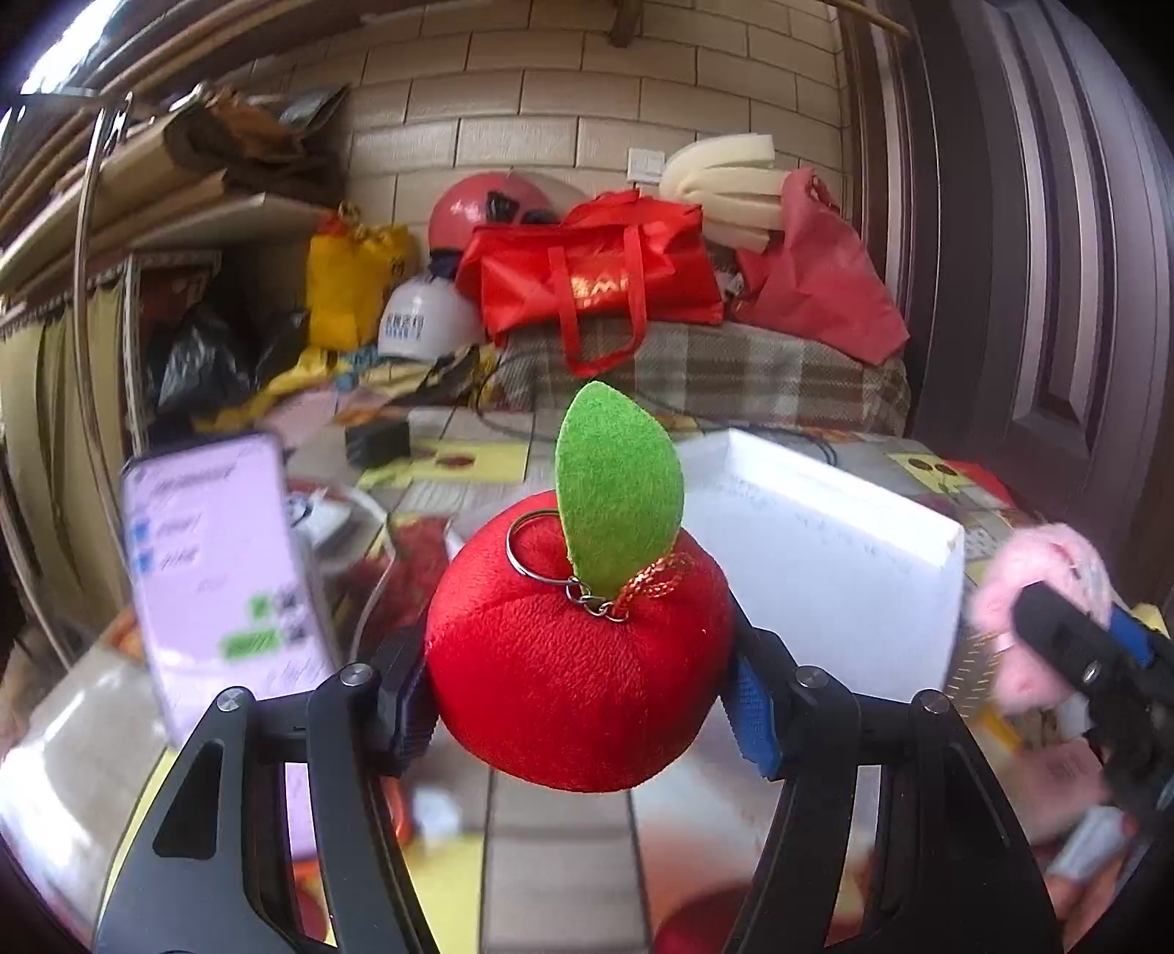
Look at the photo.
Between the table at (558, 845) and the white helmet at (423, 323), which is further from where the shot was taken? Farther: the white helmet
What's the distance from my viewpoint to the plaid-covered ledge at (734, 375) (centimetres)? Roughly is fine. Roughly 67 centimetres.
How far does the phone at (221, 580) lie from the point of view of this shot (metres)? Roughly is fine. Somewhere near 0.11 metres.
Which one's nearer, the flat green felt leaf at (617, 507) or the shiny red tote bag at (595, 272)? Closer: the flat green felt leaf
